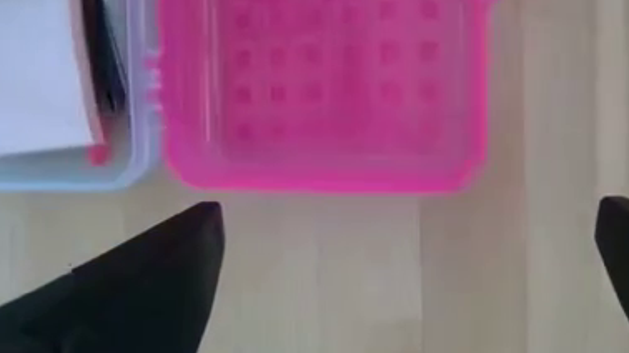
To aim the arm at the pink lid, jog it 30 millimetres left and 20 millimetres up.
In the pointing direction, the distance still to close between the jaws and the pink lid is 143 millimetres.
